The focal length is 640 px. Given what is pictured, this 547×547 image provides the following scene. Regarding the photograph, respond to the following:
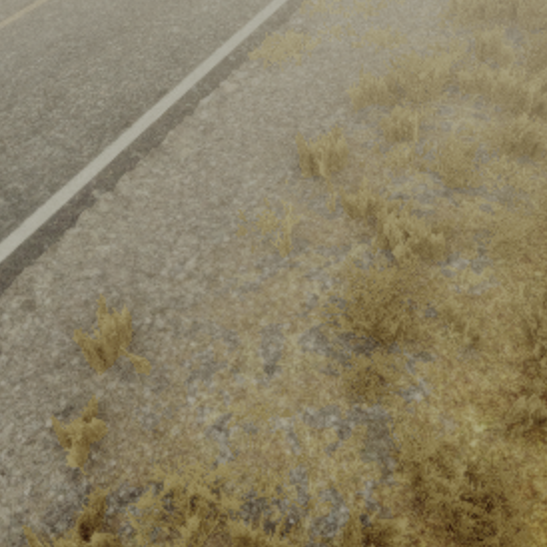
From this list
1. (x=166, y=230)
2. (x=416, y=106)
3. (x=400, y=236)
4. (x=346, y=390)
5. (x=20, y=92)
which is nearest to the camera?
(x=346, y=390)

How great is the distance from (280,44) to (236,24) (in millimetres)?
835

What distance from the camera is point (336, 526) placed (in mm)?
3908

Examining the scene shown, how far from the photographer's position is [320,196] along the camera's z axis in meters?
5.72

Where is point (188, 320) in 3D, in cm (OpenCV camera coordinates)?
(-66, 33, 493)

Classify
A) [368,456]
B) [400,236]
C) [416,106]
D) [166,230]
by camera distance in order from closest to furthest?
[368,456], [400,236], [166,230], [416,106]

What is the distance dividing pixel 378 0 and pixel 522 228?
4.73m

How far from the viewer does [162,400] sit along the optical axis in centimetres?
450

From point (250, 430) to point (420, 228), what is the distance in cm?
192

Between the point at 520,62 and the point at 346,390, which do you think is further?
the point at 520,62

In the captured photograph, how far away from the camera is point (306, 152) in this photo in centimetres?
576

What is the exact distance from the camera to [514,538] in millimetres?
3404

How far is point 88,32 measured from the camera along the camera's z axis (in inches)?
319

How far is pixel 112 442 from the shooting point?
4323mm

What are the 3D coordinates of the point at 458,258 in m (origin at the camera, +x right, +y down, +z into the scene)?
(1.40, -0.15, 5.13)

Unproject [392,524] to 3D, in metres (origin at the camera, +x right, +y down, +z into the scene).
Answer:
(0.59, 1.25, 3.65)

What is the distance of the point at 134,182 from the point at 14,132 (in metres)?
1.66

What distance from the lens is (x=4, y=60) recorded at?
7773 mm

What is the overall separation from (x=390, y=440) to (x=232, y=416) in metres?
0.99

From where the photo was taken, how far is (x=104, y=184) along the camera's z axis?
6.05 m

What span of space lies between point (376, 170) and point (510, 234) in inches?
54.0

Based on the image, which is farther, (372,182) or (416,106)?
(416,106)
